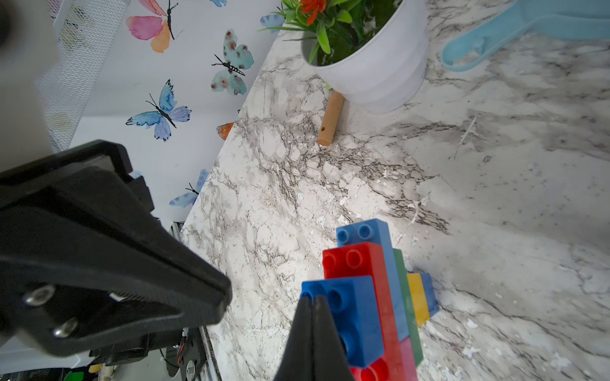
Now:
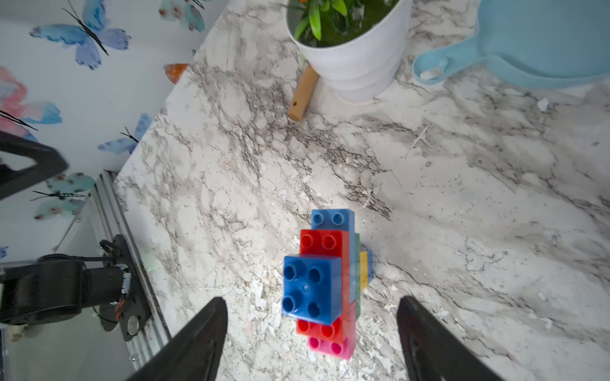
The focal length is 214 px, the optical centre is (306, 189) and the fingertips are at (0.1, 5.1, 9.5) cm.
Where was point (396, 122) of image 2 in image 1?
[435, 122]
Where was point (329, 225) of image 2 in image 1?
[356, 241]
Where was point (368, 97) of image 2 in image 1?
[398, 105]
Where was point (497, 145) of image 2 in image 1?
[584, 117]
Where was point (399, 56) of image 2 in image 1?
[423, 53]
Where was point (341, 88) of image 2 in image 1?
[364, 101]
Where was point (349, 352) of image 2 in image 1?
out of view
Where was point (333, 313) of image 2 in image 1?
[368, 351]
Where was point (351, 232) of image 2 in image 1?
[386, 247]
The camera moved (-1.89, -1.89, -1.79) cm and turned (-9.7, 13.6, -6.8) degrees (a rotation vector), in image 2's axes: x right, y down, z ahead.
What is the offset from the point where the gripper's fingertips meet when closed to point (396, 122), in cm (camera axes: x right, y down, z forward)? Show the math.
Match in image 1: (435, 122)
Lens distortion: small
With the camera's turn undone = (435, 122) rotated by (9.7, -13.6, 6.8) degrees = (387, 102)
Parallax in y = 102 − 122 = -20 px
Pixels from centre = 102 − 189 = -87 px
Depth = (focal length × move down − pixels from centre × move ahead) ÷ parallax = (214 × (-1.89) − (-87) × (-1.79)) ÷ (-20) = (-404.46 − 155.73) ÷ (-20) = -560.19 ÷ (-20) = 28.0 cm
Right of the camera ≈ 11.8 cm
Down from the camera ≈ -8.1 cm
From the fingertips = (right, down, depth) − fingertips = (11.8, -8.1, 28.0) − (0.1, 5.1, 9.5) = (11.7, -13.2, 18.5) cm
Would closing now pinch that exact spot? no
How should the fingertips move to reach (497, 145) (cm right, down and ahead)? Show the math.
Match in image 1: (584, 117)
Lens distortion: small
With the camera's turn undone = (584, 117) rotated by (9.7, -13.6, 6.8) degrees = (494, 122)
Parallax in y = 122 − 145 = -23 px
Pixels from centre = 122 − 189 = -67 px
Depth = (focal length × move down − pixels from centre × move ahead) ÷ parallax = (214 × (-1.89) − (-67) × (-1.79)) ÷ (-23) = (-404.46 − 119.93) ÷ (-23) = -524.39 ÷ (-23) = 22.8 cm
Right of the camera ≈ 20.4 cm
Down from the camera ≈ -4.3 cm
From the fingertips = (right, down, depth) − fingertips = (20.4, -4.3, 22.8) − (0.1, 5.1, 9.5) = (20.3, -9.4, 13.3) cm
Would closing now pinch that exact spot? no
